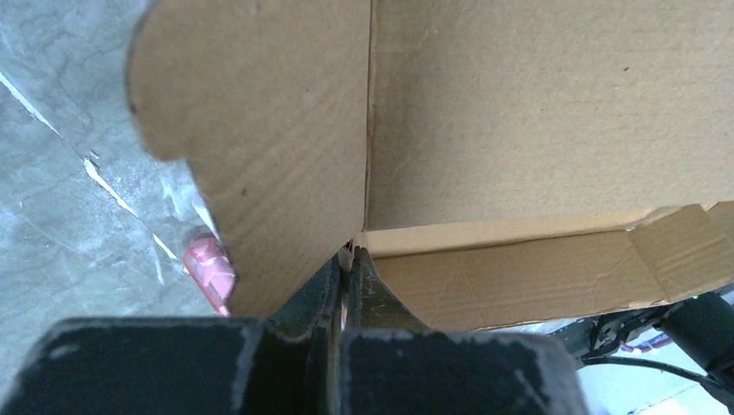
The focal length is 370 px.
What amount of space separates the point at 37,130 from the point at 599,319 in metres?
0.448

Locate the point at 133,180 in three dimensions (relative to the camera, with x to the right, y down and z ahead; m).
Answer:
(-0.091, -0.012, 0.145)

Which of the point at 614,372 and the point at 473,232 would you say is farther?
the point at 614,372

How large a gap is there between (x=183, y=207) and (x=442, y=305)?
135 mm

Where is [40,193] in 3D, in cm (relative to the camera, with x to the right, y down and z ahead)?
(-12.1, -0.6, 13.7)

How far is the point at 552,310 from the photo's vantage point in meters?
0.200

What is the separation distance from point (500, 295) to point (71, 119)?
206 millimetres

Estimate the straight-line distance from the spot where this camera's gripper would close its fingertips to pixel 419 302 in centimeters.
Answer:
6.9

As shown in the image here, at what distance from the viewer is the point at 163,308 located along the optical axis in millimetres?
189

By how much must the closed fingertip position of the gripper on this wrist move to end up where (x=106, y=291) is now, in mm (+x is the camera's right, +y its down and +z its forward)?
(-115, 21, 23)

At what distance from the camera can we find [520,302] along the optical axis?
0.202m

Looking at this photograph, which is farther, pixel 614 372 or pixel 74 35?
pixel 614 372

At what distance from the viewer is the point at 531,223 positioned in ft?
0.702

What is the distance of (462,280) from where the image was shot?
208mm

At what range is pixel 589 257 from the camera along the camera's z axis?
22.1 cm

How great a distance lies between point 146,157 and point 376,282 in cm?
10.2

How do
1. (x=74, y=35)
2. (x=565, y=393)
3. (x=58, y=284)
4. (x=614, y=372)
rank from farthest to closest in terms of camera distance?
(x=614, y=372) > (x=58, y=284) > (x=74, y=35) > (x=565, y=393)

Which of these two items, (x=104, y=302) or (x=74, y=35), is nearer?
(x=74, y=35)

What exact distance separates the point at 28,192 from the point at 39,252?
30 mm

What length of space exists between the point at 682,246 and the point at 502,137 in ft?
0.575

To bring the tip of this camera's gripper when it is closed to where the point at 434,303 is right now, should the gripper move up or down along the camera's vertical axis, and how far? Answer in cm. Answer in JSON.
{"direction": "down", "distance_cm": 3.2}

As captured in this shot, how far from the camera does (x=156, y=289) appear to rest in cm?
18.0

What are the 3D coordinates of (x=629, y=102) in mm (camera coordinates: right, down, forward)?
(87, -35, 121)

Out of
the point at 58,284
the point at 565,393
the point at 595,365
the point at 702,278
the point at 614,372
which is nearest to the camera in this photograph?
the point at 565,393

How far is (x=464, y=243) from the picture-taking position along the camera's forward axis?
8.51 inches

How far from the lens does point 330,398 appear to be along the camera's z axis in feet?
0.198

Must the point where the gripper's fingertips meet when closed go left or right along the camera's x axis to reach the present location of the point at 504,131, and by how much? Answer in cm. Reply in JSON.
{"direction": "right", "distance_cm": 5.1}
